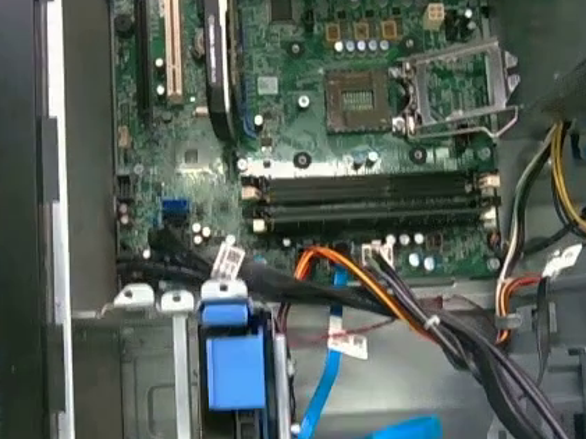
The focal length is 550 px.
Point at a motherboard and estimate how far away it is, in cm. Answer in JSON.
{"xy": [305, 102], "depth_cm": 35.6}
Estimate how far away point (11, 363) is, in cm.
19.1
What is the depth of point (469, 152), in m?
0.356
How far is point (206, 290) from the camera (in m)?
0.208
